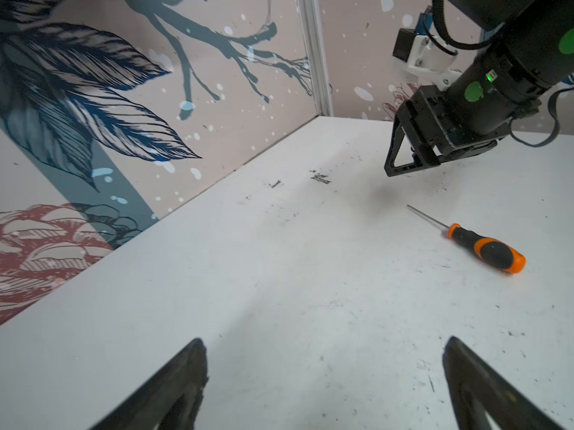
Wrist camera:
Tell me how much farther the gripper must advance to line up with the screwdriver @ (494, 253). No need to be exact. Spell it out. one hundred forty-seven millimetres
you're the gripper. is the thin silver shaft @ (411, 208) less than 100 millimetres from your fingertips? no
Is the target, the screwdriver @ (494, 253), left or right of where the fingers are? right
